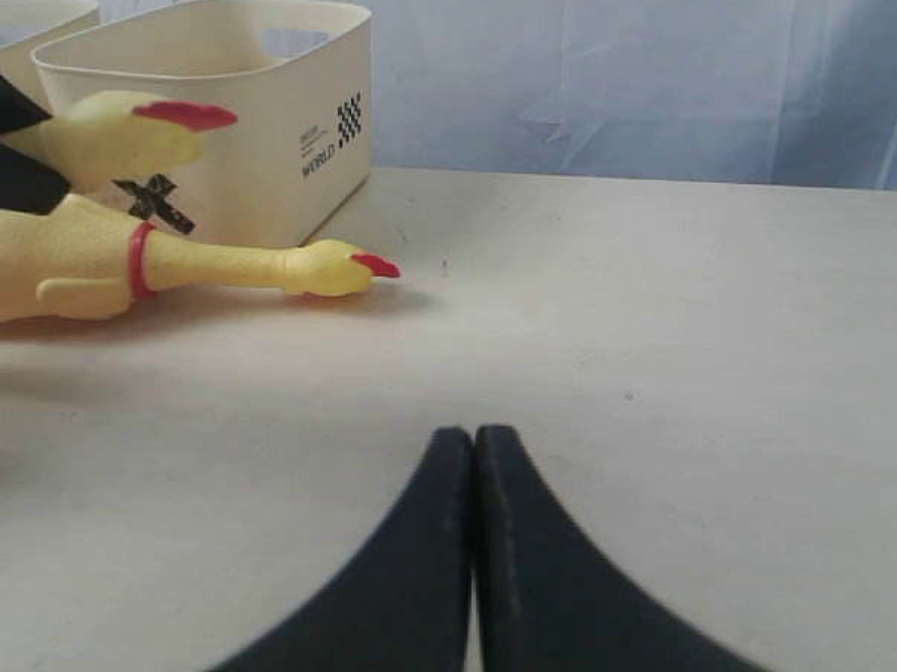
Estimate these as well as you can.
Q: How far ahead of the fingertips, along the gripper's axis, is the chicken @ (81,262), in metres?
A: 0.327 metres from the fingertips.
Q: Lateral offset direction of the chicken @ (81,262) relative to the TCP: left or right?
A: Left, no doubt.
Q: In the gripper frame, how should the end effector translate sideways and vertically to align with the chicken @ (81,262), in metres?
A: It's 0.234 metres left and 0.073 metres down in the gripper's frame.
